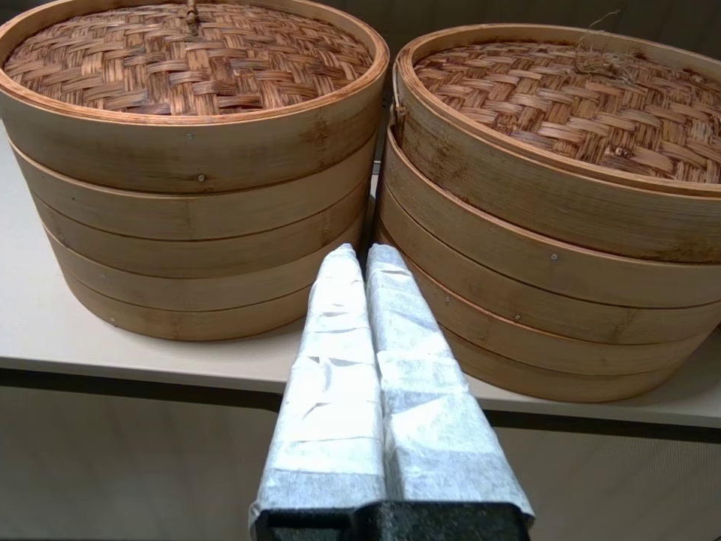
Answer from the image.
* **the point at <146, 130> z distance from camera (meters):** 0.220
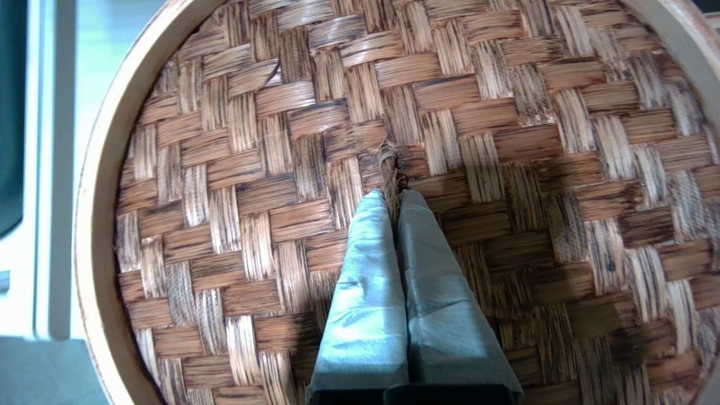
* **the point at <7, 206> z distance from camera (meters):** 0.402
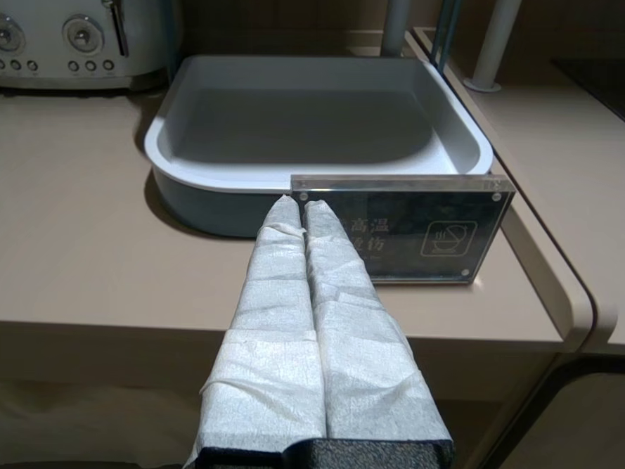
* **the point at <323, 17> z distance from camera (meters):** 0.792
